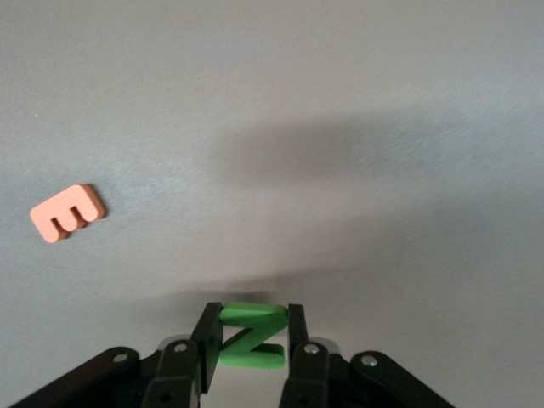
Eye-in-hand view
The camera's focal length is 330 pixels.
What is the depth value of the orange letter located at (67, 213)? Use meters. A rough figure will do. 0.17 meters
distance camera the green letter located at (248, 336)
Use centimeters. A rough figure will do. 15 centimeters
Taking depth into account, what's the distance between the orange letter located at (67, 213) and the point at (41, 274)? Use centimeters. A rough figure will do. 4 centimeters
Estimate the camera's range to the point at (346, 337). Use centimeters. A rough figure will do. 18 centimeters
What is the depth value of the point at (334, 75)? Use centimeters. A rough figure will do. 17 centimeters
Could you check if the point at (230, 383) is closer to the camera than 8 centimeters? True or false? false
